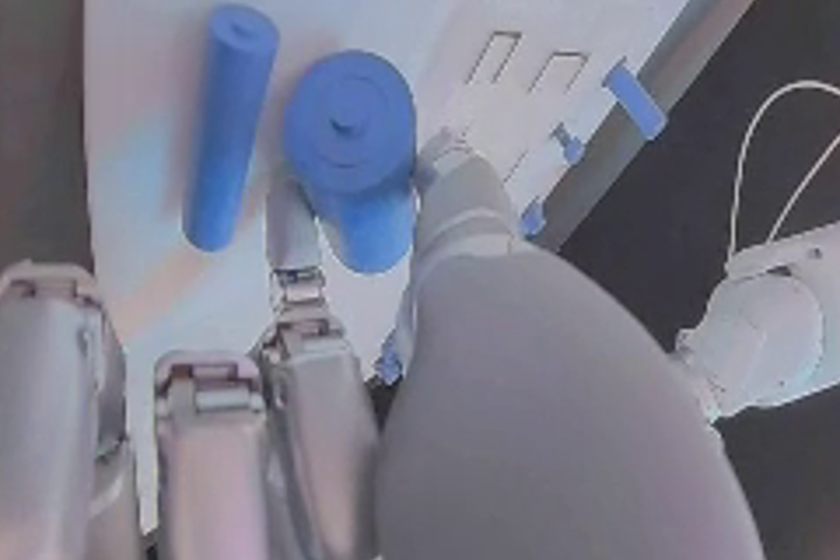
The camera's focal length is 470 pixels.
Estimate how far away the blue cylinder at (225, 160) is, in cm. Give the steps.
Actual size ≈ 4.9 cm
Opposite edges: (214, 251), (246, 8)
Apparent size = sqrt((246 - 214)^2 + (251 - 8)^2) = 245 px
Depth = focal length * actual size / apparent size = 470 * 4.9 / 245 = 9.4 cm
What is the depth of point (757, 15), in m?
0.537
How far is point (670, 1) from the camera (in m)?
0.264
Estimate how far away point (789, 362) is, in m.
0.297
